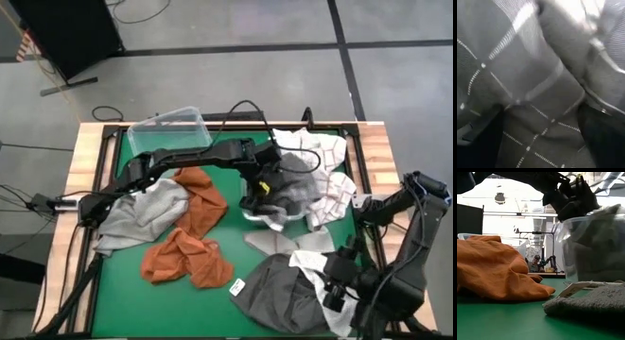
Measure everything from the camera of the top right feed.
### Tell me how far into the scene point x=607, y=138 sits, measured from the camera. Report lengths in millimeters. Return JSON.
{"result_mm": 75}

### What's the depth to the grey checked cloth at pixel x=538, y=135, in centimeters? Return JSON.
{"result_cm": 11}

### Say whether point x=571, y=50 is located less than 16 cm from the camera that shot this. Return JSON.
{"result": true}

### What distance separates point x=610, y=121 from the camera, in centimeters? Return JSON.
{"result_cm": 8}

